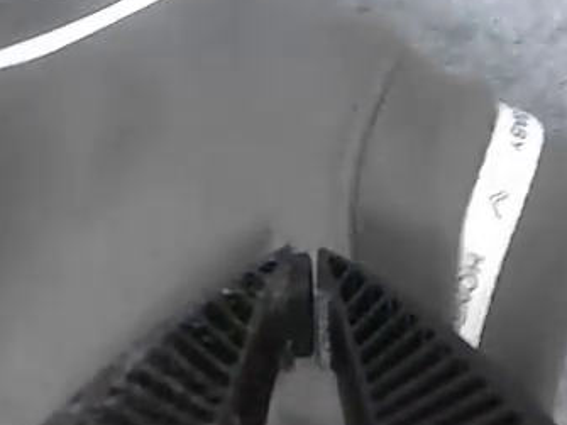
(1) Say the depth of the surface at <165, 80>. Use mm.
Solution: 153 millimeters.
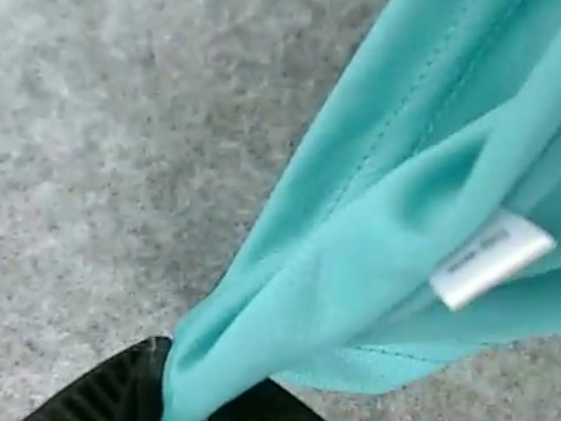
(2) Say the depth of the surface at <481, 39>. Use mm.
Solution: 108 millimeters.
